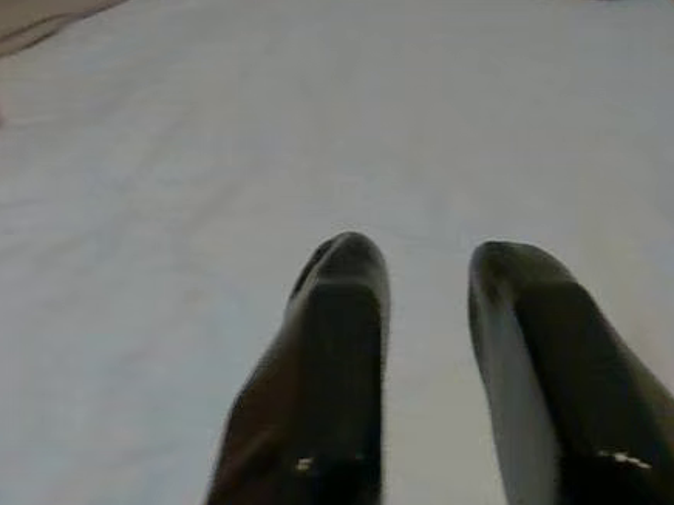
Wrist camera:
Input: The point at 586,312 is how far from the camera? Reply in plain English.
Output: The point at 586,312 sits 71 mm from the camera.
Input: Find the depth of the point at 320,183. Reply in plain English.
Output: The point at 320,183 lies at roughly 465 mm from the camera.
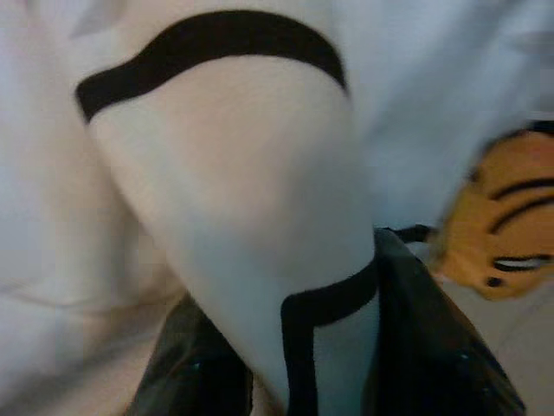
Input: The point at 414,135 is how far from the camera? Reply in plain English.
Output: The point at 414,135 sits 93 mm from the camera.
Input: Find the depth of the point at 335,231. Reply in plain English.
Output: The point at 335,231 lies at roughly 62 mm from the camera.
